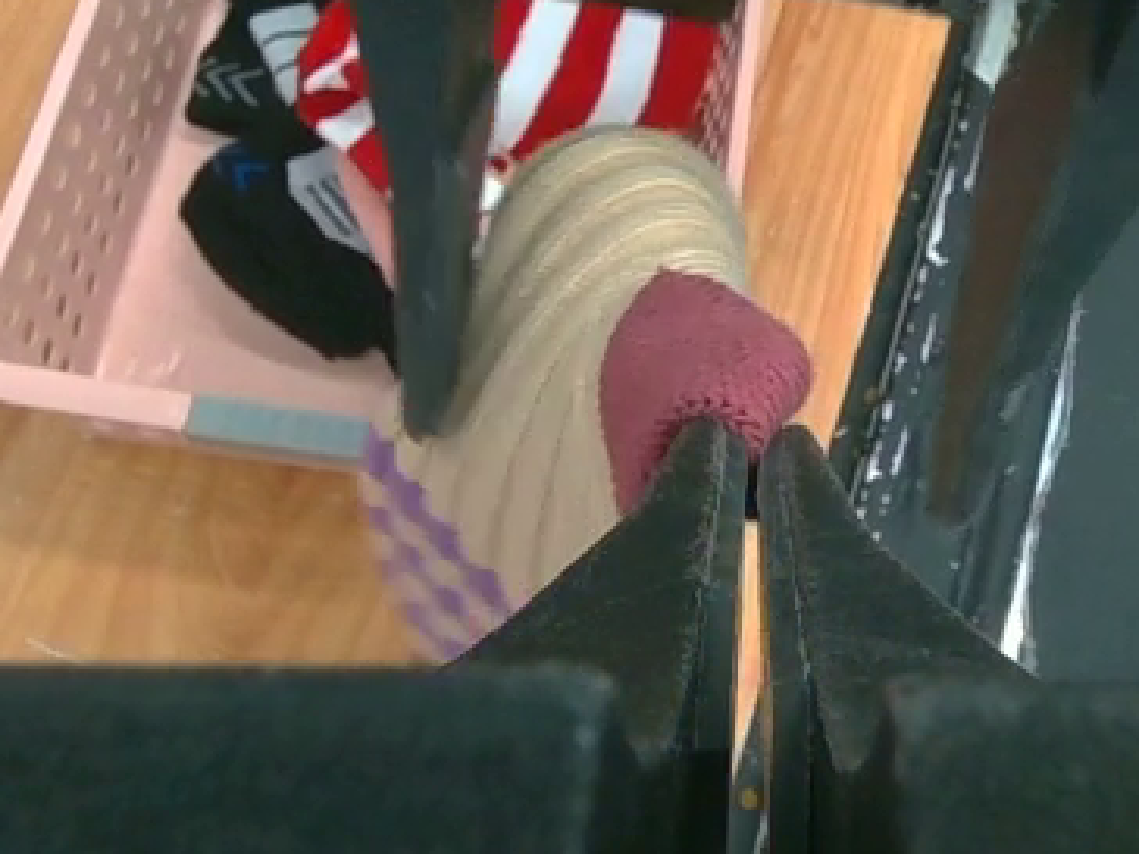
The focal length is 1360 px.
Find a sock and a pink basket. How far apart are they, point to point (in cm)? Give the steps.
Sock: pixel (270, 220), depth ~ 44.5 cm
Pink basket: pixel (114, 339), depth ~ 45.2 cm
Difference in the image plane ~ 6.8 cm
Depth difference = 45.2 - 44.5 = 0.7 cm
Straight-line distance = sqrt(difference in the image plane**2 + depth difference**2) = sqrt(6.8**2 + 0.7**2) = 6.8 cm
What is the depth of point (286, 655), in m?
0.426
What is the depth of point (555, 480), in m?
0.182
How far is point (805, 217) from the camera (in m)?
0.525
